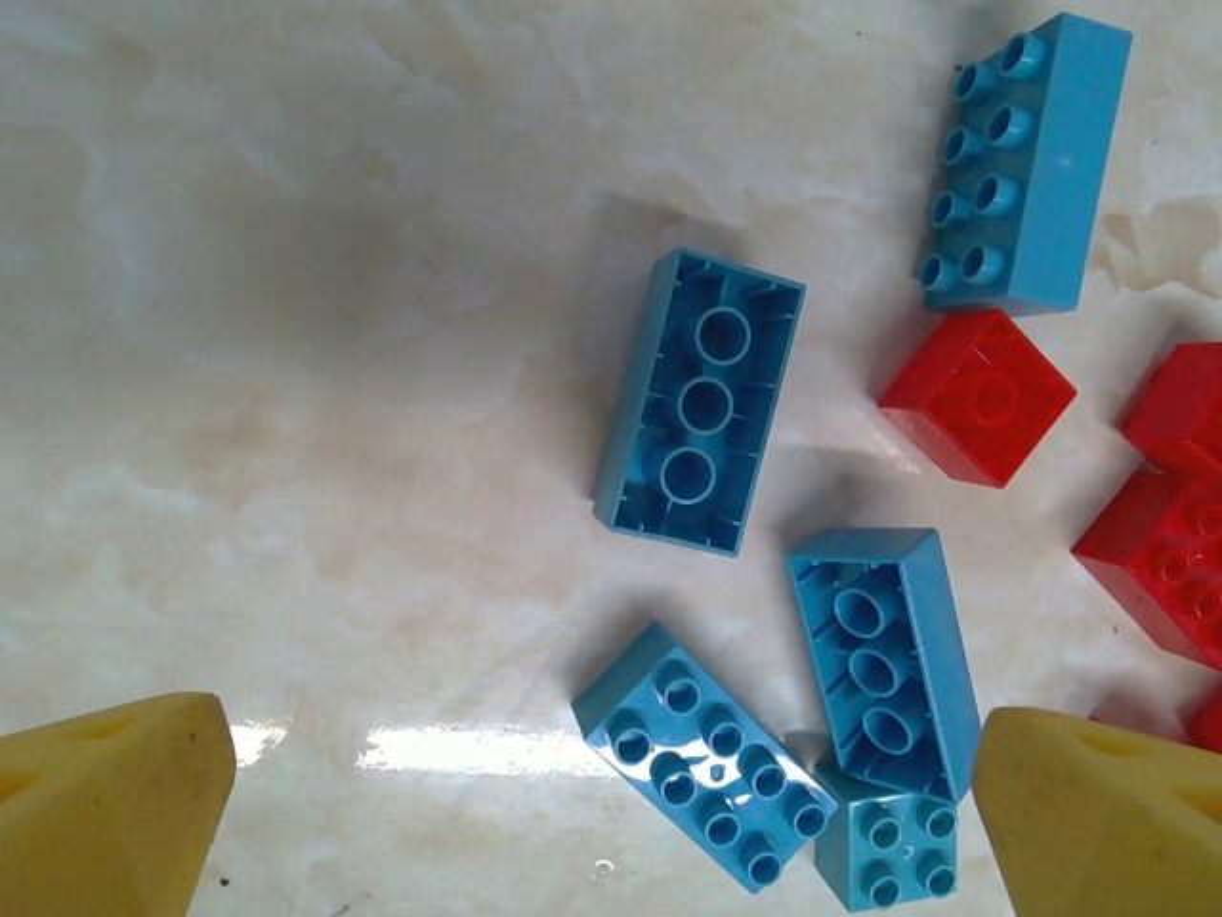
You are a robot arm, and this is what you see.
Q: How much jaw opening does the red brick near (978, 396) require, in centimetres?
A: Approximately 3.6cm
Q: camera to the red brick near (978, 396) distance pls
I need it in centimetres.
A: Approximately 18.2cm
